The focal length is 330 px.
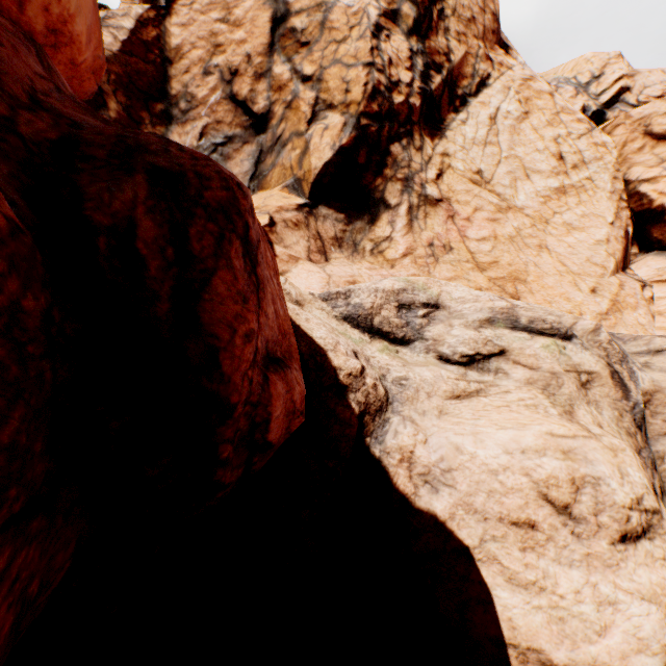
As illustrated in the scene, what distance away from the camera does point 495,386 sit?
229 inches

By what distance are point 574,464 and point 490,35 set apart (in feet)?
73.1

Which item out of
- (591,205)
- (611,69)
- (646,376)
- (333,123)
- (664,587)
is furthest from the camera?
(611,69)

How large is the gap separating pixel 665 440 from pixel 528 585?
345cm

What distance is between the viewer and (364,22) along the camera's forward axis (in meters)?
13.3

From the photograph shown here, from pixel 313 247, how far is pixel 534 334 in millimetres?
7609

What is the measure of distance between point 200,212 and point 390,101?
45.3ft

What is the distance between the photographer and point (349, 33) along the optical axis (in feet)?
44.2

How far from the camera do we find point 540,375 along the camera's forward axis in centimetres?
560

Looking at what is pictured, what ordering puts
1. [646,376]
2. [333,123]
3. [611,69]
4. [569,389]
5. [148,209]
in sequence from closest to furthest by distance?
1. [148,209]
2. [569,389]
3. [646,376]
4. [333,123]
5. [611,69]

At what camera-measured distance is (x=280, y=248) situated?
9461 millimetres

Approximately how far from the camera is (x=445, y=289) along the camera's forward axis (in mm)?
7273

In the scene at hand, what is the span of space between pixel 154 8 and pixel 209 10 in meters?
2.35

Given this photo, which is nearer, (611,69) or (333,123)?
(333,123)

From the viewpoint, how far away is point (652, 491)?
418 centimetres

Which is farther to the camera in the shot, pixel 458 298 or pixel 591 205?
pixel 591 205

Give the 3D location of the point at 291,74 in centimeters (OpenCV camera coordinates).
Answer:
(-170, -1070, 1377)

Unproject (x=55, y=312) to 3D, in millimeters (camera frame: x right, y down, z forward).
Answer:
(-1359, -99, 1632)

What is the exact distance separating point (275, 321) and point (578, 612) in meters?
4.79

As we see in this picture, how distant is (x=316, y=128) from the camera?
1301cm

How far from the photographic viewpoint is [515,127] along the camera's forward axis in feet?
52.9

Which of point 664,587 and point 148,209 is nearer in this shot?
point 148,209

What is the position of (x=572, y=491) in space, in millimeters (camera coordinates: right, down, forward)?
(2988, 1977, 4148)
